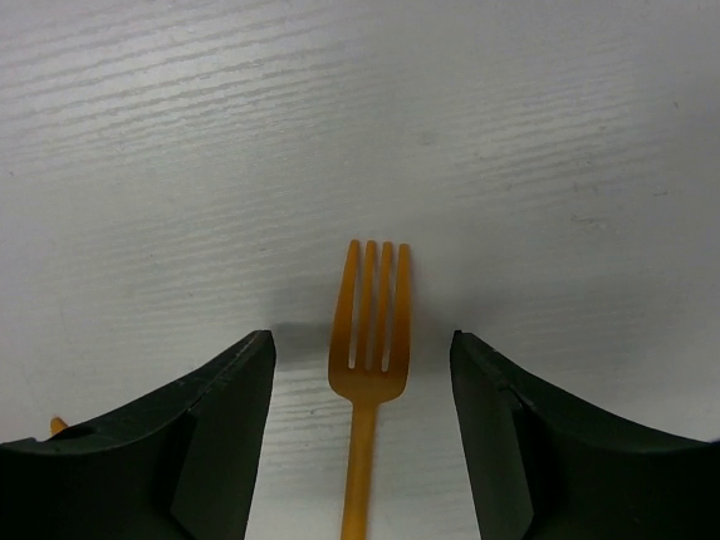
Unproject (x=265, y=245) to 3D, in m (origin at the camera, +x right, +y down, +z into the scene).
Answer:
(-0.028, -0.007, 0.148)

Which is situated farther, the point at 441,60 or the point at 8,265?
the point at 8,265

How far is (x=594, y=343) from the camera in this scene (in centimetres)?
14.9

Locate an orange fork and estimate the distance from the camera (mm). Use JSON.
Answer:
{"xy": [368, 364], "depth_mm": 143}

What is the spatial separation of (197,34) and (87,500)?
12.2cm

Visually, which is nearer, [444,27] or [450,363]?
[444,27]

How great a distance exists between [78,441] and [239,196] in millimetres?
89

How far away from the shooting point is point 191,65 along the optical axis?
0.14 m

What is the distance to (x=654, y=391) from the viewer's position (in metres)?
0.15

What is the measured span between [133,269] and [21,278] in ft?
0.12

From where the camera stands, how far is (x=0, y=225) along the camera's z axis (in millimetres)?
150

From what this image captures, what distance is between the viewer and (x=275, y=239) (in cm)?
14.7

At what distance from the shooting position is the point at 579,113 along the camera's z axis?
134 millimetres

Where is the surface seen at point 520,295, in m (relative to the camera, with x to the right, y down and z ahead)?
(0.048, 0.008, 0.147)

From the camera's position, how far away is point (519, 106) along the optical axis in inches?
5.29

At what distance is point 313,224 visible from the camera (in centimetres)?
14.5

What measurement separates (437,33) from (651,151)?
0.07 m
